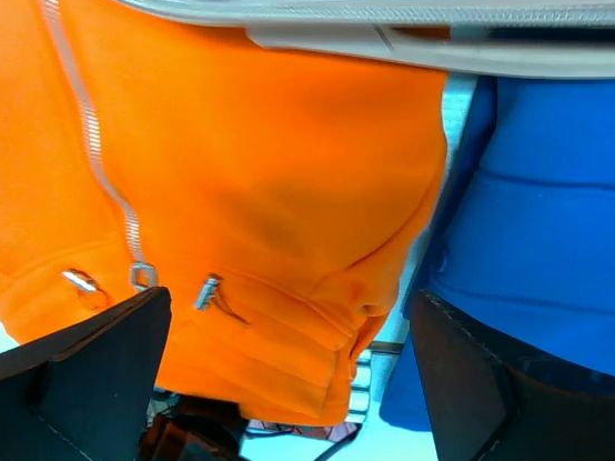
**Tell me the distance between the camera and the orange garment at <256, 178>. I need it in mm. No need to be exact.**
221

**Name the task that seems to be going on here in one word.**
Packing

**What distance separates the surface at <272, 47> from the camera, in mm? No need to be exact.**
182

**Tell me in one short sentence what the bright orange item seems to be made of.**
It seems to be made of soft fabric.

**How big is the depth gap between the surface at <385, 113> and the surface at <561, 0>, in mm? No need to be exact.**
41

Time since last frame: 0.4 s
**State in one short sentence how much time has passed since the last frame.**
0.4 s have passed since the last frame.

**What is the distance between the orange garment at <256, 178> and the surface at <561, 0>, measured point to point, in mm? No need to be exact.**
142

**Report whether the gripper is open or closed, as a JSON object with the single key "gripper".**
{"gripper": "open"}

